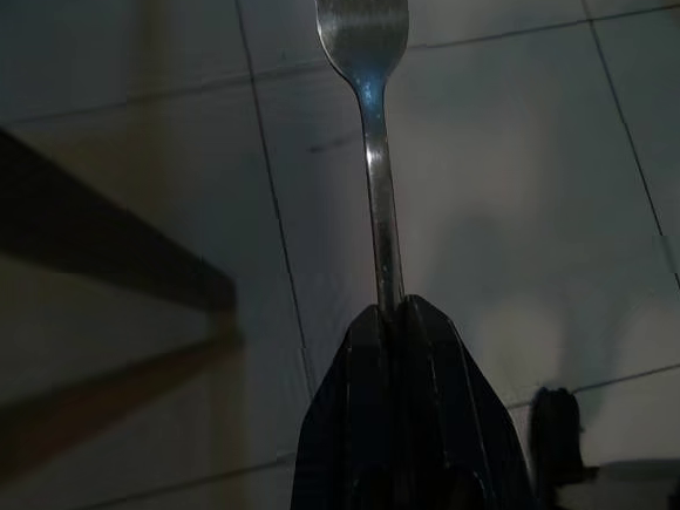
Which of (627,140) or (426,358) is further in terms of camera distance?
(627,140)

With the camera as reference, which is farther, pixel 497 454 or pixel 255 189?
pixel 255 189

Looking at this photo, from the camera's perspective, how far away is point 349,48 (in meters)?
0.122

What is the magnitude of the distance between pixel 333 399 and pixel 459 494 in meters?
0.025

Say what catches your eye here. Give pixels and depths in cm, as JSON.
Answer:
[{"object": "fork", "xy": [373, 149], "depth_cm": 11.5}]

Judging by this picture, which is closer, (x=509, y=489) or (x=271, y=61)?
(x=509, y=489)

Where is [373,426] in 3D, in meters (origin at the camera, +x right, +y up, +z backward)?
(0.005, -0.026, -0.072)

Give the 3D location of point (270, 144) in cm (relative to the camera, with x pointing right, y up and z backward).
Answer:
(-11.2, 17.7, -77.5)

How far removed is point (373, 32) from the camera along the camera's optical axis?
12.3cm

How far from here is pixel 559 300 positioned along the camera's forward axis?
0.710 m

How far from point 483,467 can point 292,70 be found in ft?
2.644

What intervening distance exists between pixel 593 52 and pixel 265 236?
644mm

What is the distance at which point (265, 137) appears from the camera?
778mm

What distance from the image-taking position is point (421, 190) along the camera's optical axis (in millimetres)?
748

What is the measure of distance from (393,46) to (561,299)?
0.679m

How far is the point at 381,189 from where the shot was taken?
0.111m

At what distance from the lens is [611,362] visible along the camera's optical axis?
694 millimetres

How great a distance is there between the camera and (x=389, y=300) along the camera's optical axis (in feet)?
0.340
